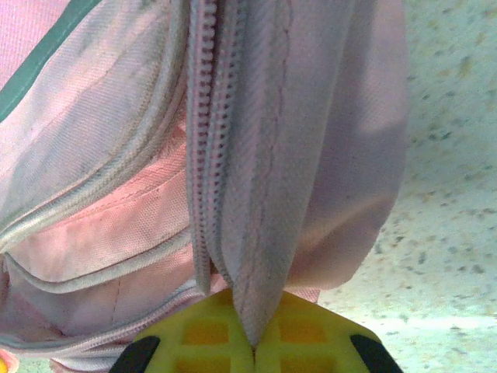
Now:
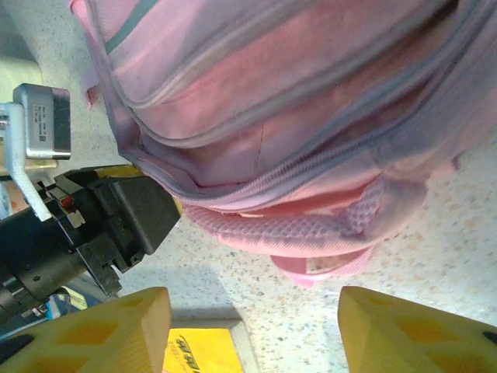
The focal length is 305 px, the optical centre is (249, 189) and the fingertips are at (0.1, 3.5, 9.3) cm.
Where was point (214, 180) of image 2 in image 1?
[78, 328]
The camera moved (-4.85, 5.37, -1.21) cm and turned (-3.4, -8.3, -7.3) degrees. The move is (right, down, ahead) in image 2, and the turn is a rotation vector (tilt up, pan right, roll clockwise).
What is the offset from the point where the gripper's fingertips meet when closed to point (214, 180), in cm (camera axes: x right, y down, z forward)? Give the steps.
Match in image 1: (78, 328)
Lens distortion: small
Without the rotation = (78, 328) rotated by (3.4, 8.3, 7.3) degrees = (122, 280)
Disparity in y = 280 - 180 = 100 px
Pixels from centre = 280 - 189 = 91 px
Depth = (focal length * move down - pixels from centre * move ahead) / disparity = (305 * 5.37 - 91 * (-1.21)) / 100 = (1637.85 - (-110.11)) / 100 = 1747.96 / 100 = 17.5 cm
Right of the camera = (x - centre x) * depth / focal length = (214 - 249) * 17.5 / 305 = -2.0 cm
Down from the camera = (y - centre y) * depth / focal length = (180 - 189) * 17.5 / 305 = -0.5 cm
From the fingertips = (right, down, depth) - fingertips = (-2.0, -0.5, 17.5) - (0.1, 3.5, 9.3) = (-2.1, -4.0, 8.2) cm
If I closed now, would that point be between the fingertips? no
